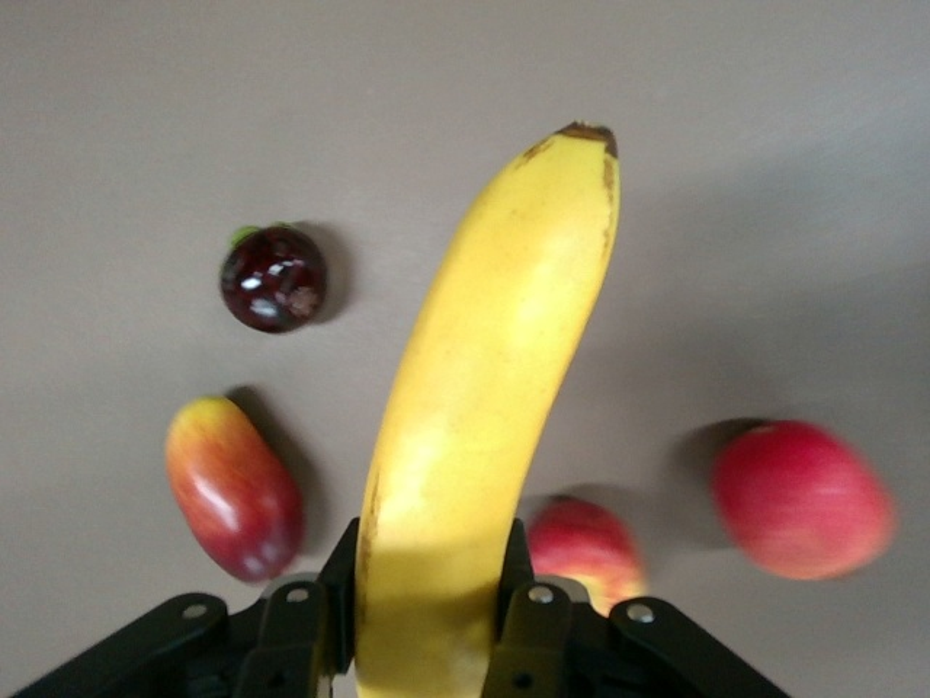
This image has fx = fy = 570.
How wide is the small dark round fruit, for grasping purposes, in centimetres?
around 5.7 cm
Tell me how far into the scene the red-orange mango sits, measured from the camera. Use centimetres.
around 32.5 cm
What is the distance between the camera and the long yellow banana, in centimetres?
around 11.9 cm
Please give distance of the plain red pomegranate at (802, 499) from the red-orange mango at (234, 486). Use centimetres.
around 29.9 cm
